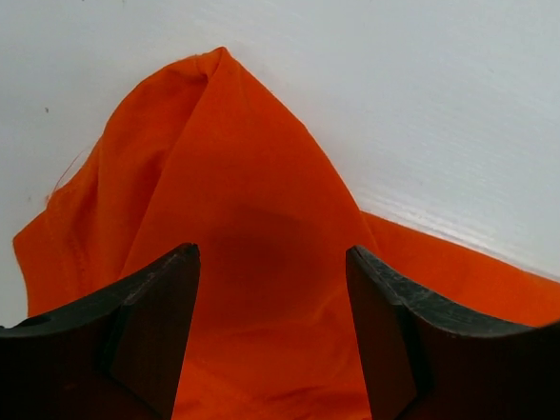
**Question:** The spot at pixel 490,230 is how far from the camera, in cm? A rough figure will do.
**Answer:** 20 cm

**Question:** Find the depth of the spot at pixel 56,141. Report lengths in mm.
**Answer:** 183 mm

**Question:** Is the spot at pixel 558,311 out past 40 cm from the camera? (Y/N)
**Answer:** N

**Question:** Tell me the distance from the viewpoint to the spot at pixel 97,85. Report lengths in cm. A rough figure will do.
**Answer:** 18 cm

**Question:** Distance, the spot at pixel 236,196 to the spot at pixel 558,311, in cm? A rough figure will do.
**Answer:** 19 cm

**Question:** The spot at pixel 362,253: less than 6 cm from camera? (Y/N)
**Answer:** N

